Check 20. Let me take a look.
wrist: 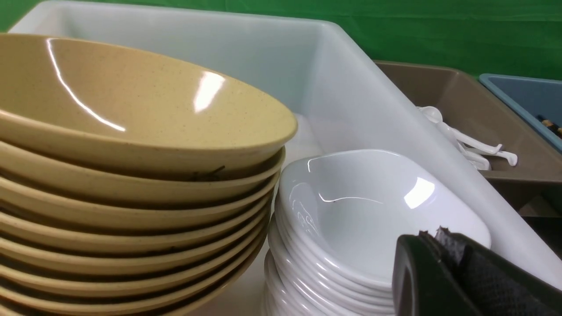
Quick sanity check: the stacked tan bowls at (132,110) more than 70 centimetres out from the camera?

No

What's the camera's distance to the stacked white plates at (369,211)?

Looks like 30.2 centimetres.

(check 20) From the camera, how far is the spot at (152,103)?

Estimated at 34.3 centimetres.

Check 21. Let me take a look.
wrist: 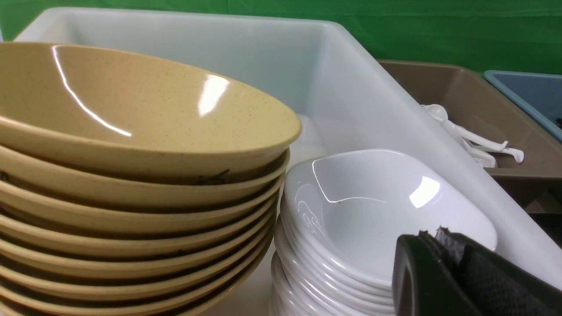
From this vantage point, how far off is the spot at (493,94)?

Estimated at 62.1 centimetres.

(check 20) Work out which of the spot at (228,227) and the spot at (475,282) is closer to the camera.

The spot at (475,282) is closer.

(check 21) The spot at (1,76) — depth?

Estimated at 27.2 centimetres.

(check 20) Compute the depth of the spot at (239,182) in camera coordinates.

The spot at (239,182) sits about 20.9 centimetres away.

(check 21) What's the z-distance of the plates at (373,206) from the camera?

The camera is 30.5 centimetres from the plates at (373,206).

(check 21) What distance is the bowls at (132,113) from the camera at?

About 34.0 centimetres from the camera.

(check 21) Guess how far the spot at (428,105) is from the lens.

It's about 67.9 centimetres away.

